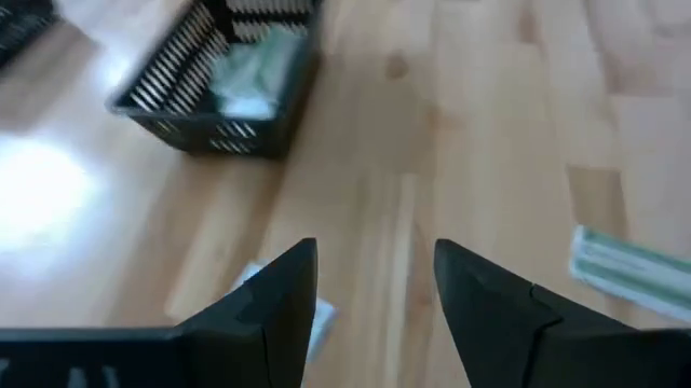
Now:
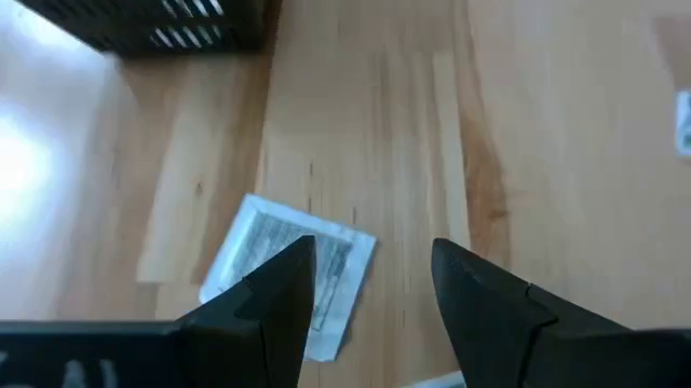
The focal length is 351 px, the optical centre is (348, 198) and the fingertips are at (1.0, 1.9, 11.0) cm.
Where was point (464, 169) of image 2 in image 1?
[409, 264]
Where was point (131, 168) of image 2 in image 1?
[175, 233]
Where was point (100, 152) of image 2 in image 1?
[157, 220]
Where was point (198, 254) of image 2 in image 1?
[210, 299]
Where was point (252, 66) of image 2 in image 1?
[272, 169]
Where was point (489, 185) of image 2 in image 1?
[425, 279]
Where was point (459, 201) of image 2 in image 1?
[401, 287]
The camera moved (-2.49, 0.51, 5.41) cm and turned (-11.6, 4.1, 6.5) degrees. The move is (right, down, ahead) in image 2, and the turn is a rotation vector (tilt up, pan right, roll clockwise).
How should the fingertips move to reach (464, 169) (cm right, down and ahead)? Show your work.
Match in image 1: (409, 264)
Lens distortion: small
Without the rotation = (409, 264) rotated by (11.6, -4.1, -6.5) degrees = (386, 186)
Disparity in x = 386 - 464 = -78 px
Pixels from centre = 386 - 348 = 38 px
Depth = (focal length * move right - pixels from centre * move ahead) / disparity = (351 * (-2.49) - 38 * 5.41) / (-78) = (-873.99 - 205.58) / (-78) = -1079.57 / (-78) = 13.8 cm
Right of the camera = (x - centre x) * depth / focal length = (464 - 348) * 13.8 / 351 = 4.6 cm
Down from the camera = (y - centre y) * depth / focal length = (169 - 198) * 13.8 / 351 = -1.1 cm
Offset = (right, down, depth) - fingertips = (4.6, -1.1, 13.8) - (1.0, 1.9, 11.0) = (3.6, -3.0, 2.8) cm
Is that point where the fingertips would close? no
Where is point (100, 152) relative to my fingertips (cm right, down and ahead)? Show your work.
Match in image 1: (157, 220)
Lens distortion: small
Without the rotation = (157, 220) rotated by (11.6, -4.1, -6.5) degrees = (123, 172)
Disparity in x = 123 - 100 = 23 px
Pixels from centre = 123 - 348 = -225 px
Depth = (focal length * move right - pixels from centre * move ahead) / disparity = (351 * (-2.49) - (-225) * 5.41) / 23 = (-873.99 - (-1217.25)) / 23 = 343.26 / 23 = 14.9 cm
Right of the camera = (x - centre x) * depth / focal length = (100 - 348) * 14.9 / 351 = -10.5 cm
Down from the camera = (y - centre y) * depth / focal length = (152 - 198) * 14.9 / 351 = -2.0 cm
Offset = (right, down, depth) - fingertips = (-10.5, -2.0, 14.9) - (1.0, 1.9, 11.0) = (-11.5, -3.9, 3.9) cm
Is that point where the fingertips would close? no
